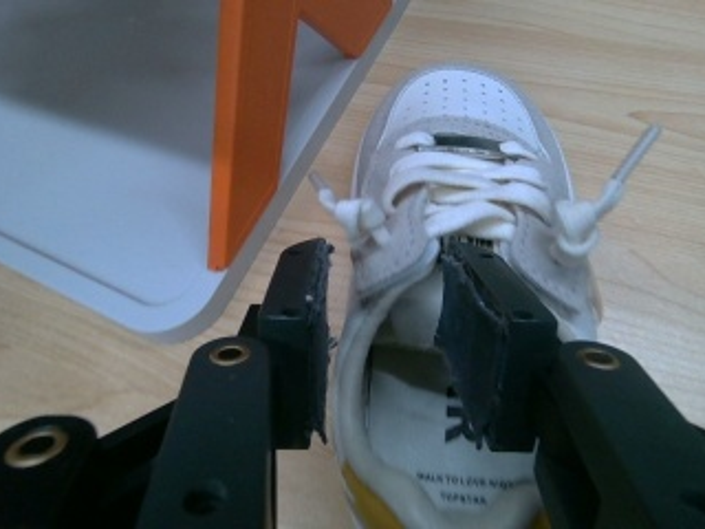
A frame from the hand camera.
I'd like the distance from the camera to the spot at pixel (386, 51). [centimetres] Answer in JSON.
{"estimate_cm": 21.8}
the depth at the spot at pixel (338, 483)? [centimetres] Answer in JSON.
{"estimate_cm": 14.4}
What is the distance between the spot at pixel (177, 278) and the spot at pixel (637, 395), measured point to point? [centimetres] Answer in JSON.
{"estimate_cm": 14.6}
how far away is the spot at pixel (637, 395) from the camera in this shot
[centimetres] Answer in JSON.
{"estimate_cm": 6.3}
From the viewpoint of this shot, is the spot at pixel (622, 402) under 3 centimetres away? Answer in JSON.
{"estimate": false}
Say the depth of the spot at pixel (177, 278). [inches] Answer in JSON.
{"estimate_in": 6.6}
